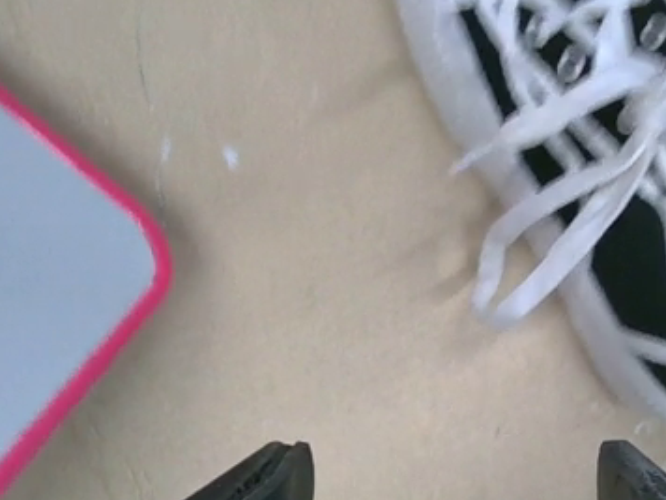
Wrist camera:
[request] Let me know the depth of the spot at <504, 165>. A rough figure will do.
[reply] 11 in
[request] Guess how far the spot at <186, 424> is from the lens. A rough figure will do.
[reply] 12 in
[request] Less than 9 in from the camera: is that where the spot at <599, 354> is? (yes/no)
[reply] No
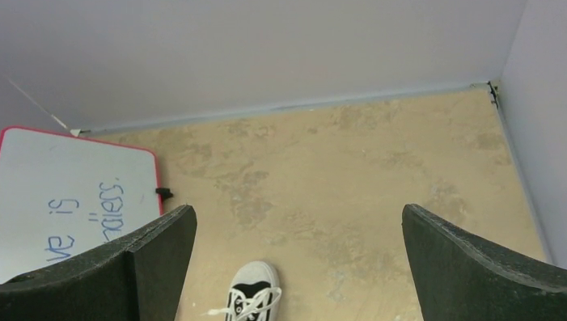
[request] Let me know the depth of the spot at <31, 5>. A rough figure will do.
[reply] 30 in
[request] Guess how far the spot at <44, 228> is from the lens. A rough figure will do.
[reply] 25 in
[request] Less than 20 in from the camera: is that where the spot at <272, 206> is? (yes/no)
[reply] No
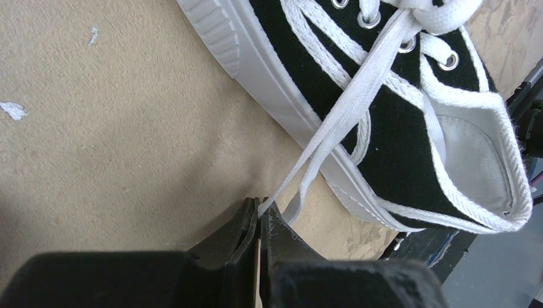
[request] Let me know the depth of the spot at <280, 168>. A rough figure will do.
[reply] 6 in
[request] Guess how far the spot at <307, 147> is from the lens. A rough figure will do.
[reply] 4 in
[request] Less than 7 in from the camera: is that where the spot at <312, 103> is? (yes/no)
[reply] Yes
